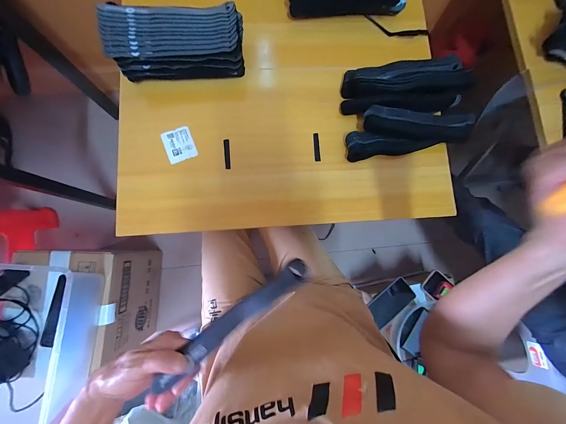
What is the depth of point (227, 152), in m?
0.432
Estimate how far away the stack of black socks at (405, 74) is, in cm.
45.0
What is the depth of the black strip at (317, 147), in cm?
45.0
